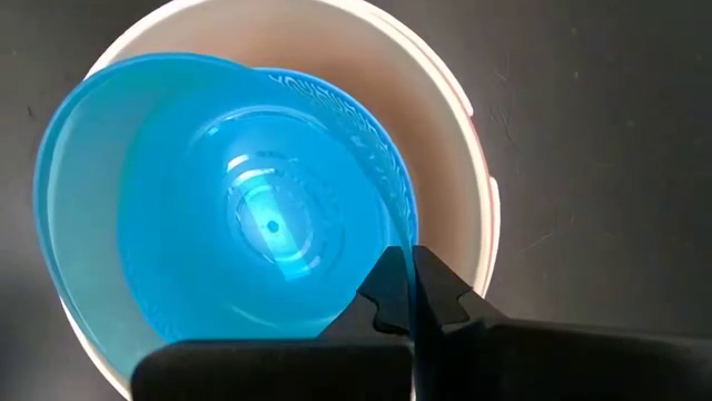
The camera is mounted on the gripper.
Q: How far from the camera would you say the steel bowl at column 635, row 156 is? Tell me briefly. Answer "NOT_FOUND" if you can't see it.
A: NOT_FOUND
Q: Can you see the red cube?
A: nope
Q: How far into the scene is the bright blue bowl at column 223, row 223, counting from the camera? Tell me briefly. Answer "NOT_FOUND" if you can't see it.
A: Maybe 14.8 cm.
